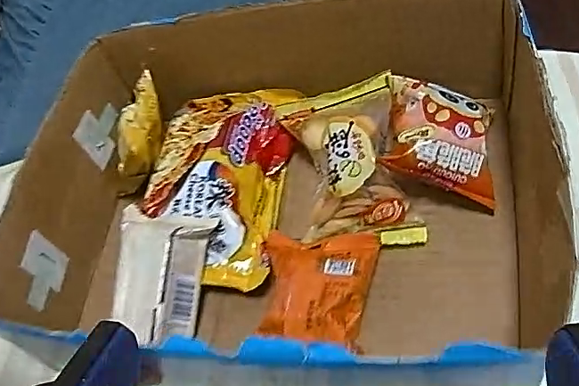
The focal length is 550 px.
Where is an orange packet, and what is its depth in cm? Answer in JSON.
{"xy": [322, 280], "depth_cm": 31.9}
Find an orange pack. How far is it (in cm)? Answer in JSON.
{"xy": [441, 127], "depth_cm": 34.3}
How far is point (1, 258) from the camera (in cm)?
30.5
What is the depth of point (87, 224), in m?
0.39
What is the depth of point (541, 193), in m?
0.29
